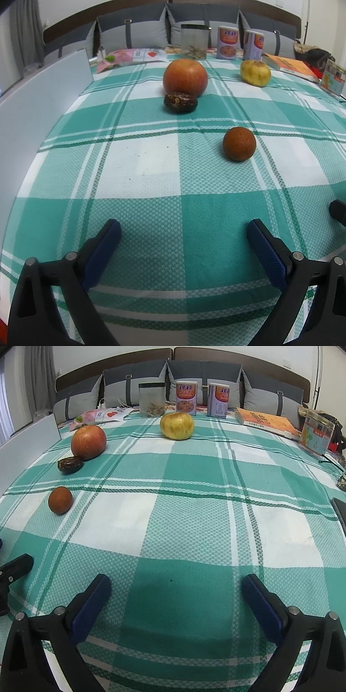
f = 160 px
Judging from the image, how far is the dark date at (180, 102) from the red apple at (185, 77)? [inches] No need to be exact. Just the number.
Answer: 2
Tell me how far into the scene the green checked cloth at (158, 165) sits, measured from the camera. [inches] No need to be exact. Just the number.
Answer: 6
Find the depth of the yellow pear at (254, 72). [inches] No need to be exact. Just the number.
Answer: 10
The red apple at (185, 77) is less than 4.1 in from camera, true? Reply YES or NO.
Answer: NO
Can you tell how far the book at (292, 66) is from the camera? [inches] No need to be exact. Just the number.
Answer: 15
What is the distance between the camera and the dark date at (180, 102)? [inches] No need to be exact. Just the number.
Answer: 7
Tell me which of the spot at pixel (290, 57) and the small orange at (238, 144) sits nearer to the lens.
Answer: small orange at (238, 144)
